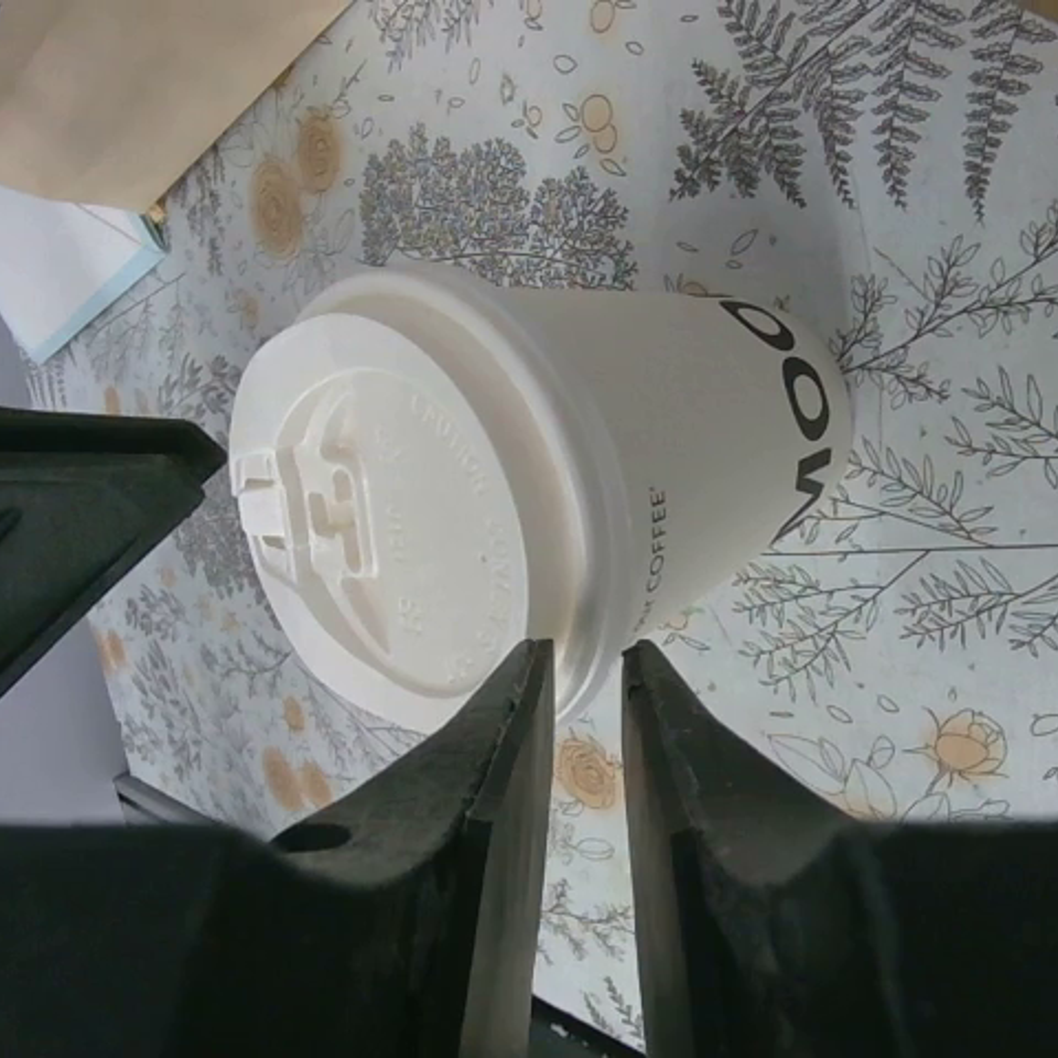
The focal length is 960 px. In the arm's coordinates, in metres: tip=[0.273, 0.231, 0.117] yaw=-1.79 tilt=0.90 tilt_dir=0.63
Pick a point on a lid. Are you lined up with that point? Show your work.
Lid: at (378, 508)
Spot straight below the gripper: (595, 652)
Error right in the image ≈ -0.044 m
Error up in the image ≈ 0.016 m
Image right, in the arm's axes = (cos(yaw), sin(yaw)) = (cos(-1.79), sin(-1.79)) = (-0.217, -0.976)
Image up, in the arm's axes = (-sin(yaw), cos(yaw)) = (0.976, -0.217)
Move = error right × image right + error up × image up = -0.044 × (-0.217, -0.976) + 0.016 × (0.976, -0.217) = (0.025, 0.039) m
Target = tip + move = (0.273, 0.231) + (0.025, 0.039) = (0.298, 0.270) m
Length of the move = √(0.025² + 0.039²) = 0.046 m
Lined up (within 0.02 m)? 0.046 ≥ 0.02, so no
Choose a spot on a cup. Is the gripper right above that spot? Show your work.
Cup: at (525, 457)
Spot straight below the gripper: (595, 652)
Error right in the image ≈ -0.010 m
Error up in the image ≈ 0.031 m
Image right, in the arm's axes = (cos(yaw), sin(yaw)) = (cos(-1.79), sin(-1.79)) = (-0.217, -0.976)
Image up, in the arm's axes = (-sin(yaw), cos(yaw)) = (0.976, -0.217)
Move = error right × image right + error up × image up = -0.010 × (-0.217, -0.976) + 0.031 × (0.976, -0.217) = (0.032, 0.003) m
Target = tip + move = (0.273, 0.231) + (0.032, 0.003) = (0.305, 0.234) m
Length of the move = √(0.032² + 0.003²) = 0.032 m
Lined up (within 0.02 m)? 0.032 ≥ 0.02, so no
